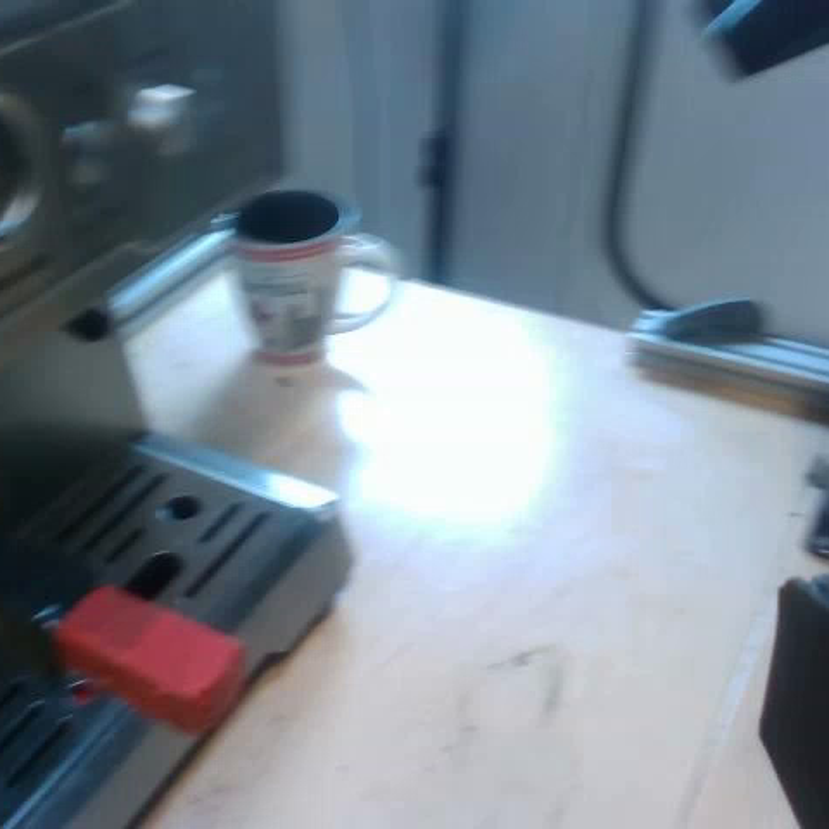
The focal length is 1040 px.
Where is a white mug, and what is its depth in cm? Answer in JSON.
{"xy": [294, 277], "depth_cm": 66.4}
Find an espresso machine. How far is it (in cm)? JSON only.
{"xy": [14, 156], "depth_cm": 29.0}
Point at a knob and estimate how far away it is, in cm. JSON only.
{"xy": [156, 118], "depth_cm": 32.9}
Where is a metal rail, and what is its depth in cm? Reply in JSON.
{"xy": [748, 354], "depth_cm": 67.0}
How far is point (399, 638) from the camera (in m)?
0.517
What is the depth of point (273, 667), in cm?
50.4
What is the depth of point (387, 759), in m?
0.461
